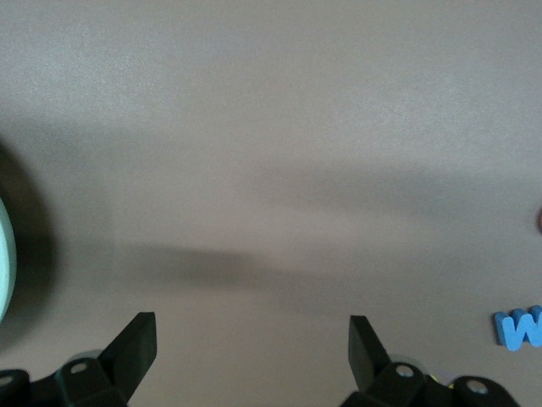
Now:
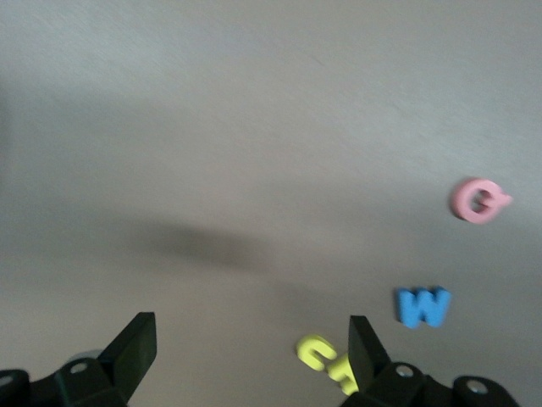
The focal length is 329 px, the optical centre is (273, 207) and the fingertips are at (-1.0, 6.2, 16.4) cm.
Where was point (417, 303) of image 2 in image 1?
[518, 326]
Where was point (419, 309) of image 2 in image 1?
[522, 332]
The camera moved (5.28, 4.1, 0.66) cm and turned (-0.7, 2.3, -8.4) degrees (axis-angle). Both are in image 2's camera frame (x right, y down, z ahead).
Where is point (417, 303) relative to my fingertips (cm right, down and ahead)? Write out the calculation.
In image 1: (518, 326)
Lens distortion: small
With the camera's turn undone = (518, 326) rotated by (0.7, -2.3, 8.4) degrees = (478, 351)
Parallax in x = 478 - 417 = 61 px
Pixels from centre = 478 - 273 = 205 px
Depth = (focal length * move right - pixels from centre * move ahead) / parallax = (329 * 5.28 - 205 * 0.66) / 61 = (1737.12 - 135.3) / 61 = 1601.82 / 61 = 26.3 cm
Right of the camera = (x - centre x) * depth / focal length = (417 - 273) * 26.3 / 329 = 11.5 cm
Down from the camera = (y - centre y) * depth / focal length = (303 - 207) * 26.3 / 329 = 7.7 cm
Offset = (right, down, depth) - fingertips = (11.5, 7.7, 26.3) - (-1.0, 6.2, 16.4) = (12.5, 1.5, 9.9) cm
Would the fingertips close on that exact spot? no
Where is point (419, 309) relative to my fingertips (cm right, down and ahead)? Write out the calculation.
In image 1: (522, 332)
Lens distortion: small
With the camera's turn undone = (522, 332) rotated by (0.7, -2.3, 8.4) degrees = (481, 357)
Parallax in x = 481 - 419 = 62 px
Pixels from centre = 481 - 273 = 208 px
Depth = (focal length * move right - pixels from centre * move ahead) / parallax = (329 * 5.28 - 208 * 0.66) / 62 = (1737.12 - 137.28) / 62 = 1599.84 / 62 = 25.8 cm
Right of the camera = (x - centre x) * depth / focal length = (419 - 273) * 25.8 / 329 = 11.4 cm
Down from the camera = (y - centre y) * depth / focal length = (309 - 207) * 25.8 / 329 = 8.0 cm
Offset = (right, down, depth) - fingertips = (11.4, 8.0, 25.8) - (-1.0, 6.2, 16.4) = (12.4, 1.8, 9.4) cm
Would the fingertips close on that exact spot? no
